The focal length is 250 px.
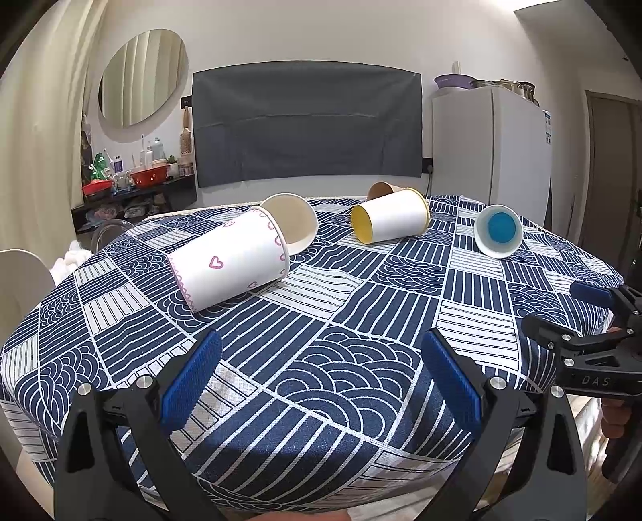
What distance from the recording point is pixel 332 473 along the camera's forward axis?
80 millimetres

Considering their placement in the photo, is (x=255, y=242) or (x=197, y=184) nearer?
(x=255, y=242)

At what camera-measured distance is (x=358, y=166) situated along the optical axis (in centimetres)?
114.9

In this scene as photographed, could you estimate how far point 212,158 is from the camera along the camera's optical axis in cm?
103.6

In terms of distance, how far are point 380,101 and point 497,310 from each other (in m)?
1.197

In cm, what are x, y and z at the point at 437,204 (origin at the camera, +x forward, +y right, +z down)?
(55.2, 29.2, -13.8)

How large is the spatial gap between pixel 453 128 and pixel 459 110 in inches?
4.17

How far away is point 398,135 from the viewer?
111.0 centimetres

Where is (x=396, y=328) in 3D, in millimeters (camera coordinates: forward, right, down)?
(171, 56, 50)

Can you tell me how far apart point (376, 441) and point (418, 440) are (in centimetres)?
2.2

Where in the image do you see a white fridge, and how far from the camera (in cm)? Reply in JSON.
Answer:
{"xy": [490, 148], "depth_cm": 75.5}

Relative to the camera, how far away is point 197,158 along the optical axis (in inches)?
40.32

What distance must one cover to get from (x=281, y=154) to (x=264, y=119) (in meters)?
0.195

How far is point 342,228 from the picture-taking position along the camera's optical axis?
39.0 cm

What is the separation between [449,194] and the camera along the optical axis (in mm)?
1103

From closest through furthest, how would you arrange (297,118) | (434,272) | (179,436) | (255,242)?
(179,436) < (255,242) < (434,272) < (297,118)

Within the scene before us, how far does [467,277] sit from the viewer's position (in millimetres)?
236

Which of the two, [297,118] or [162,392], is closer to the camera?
[162,392]
